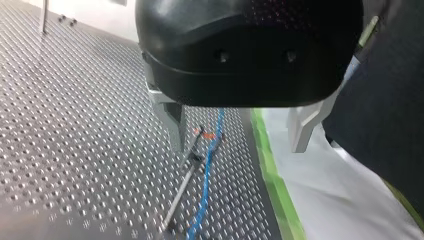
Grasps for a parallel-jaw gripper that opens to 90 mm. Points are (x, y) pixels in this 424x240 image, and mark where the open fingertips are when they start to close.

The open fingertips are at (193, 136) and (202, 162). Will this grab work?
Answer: Yes

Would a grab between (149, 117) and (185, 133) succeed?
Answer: No

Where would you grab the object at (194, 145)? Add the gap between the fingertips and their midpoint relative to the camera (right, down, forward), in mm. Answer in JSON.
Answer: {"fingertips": [[186, 137], [205, 158]], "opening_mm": 40, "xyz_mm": [-23, 22, 360]}

